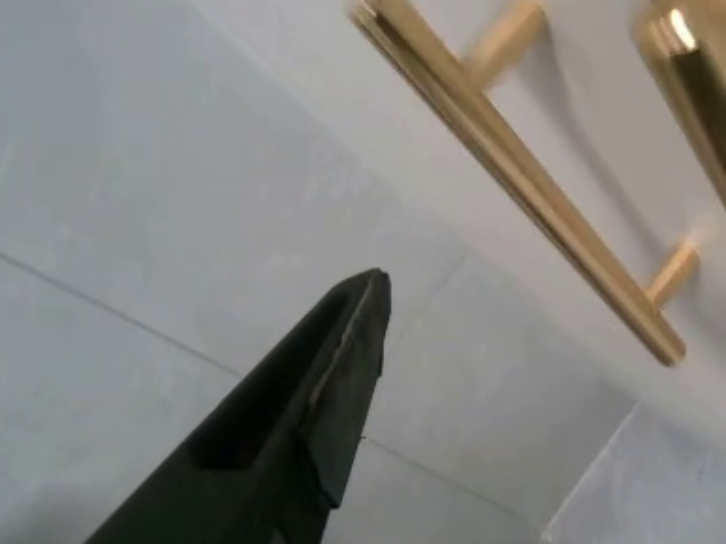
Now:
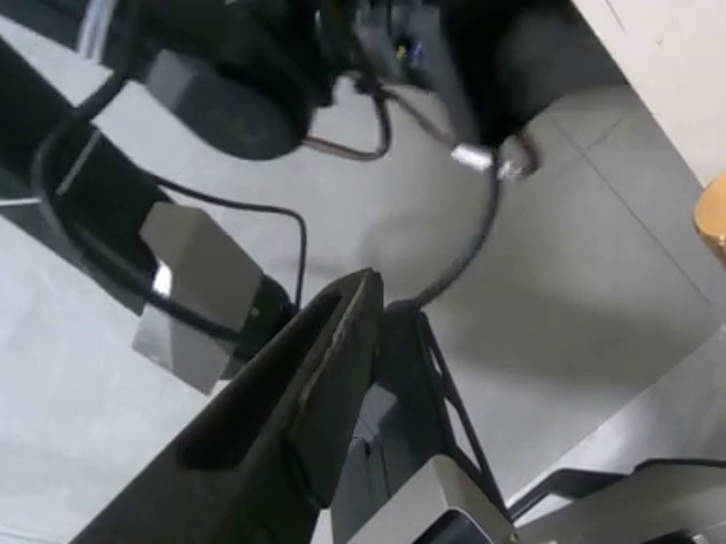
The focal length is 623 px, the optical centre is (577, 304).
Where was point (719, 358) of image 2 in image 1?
out of view
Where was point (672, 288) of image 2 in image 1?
out of view
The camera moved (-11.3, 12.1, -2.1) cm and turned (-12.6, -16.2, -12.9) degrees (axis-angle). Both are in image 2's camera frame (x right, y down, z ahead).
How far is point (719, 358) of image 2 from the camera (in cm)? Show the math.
In image 1: out of view, so can't triangulate
Depth ~ 92.6 cm
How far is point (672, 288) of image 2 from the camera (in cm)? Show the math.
In image 1: out of view, so can't triangulate
Depth ~ 83.8 cm
